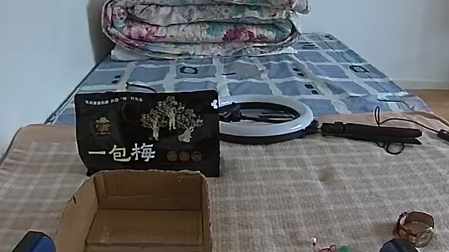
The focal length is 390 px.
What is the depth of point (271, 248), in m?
0.48
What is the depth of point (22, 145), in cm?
73.9
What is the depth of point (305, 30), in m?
1.89
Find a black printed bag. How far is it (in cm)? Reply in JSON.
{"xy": [149, 143], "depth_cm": 62.9}
